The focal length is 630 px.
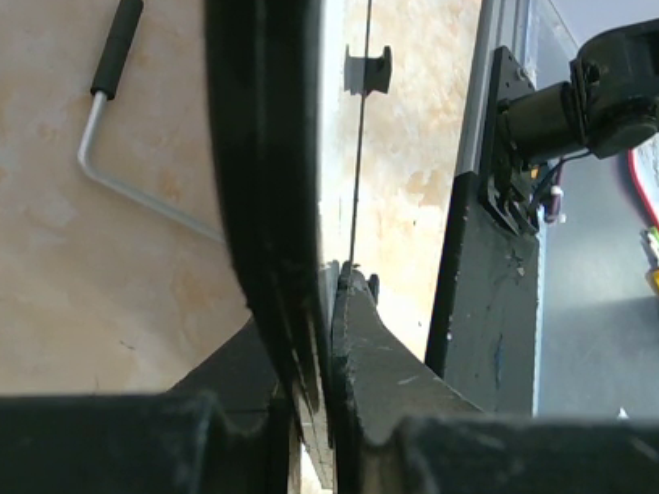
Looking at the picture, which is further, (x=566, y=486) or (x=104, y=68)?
(x=104, y=68)

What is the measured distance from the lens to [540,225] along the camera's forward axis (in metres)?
0.582

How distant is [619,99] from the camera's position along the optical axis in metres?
0.466

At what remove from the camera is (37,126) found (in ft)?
0.772

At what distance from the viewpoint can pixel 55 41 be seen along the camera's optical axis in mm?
247

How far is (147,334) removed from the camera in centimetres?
25.6

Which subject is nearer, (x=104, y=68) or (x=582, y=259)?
(x=104, y=68)

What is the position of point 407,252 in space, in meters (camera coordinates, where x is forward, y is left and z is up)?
(0.418, -0.051, -0.003)

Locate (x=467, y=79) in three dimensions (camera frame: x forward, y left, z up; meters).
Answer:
(0.553, -0.122, 0.148)

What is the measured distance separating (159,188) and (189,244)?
0.028 m

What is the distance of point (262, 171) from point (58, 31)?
0.240 metres

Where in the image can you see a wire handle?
(118, 60)

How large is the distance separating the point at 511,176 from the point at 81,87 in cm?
39.0

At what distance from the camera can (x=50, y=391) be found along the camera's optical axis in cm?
22.1

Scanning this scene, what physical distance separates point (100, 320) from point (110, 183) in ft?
0.183

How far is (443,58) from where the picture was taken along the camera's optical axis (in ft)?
1.719

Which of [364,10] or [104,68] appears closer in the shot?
[104,68]

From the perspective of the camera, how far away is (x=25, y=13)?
0.239 meters
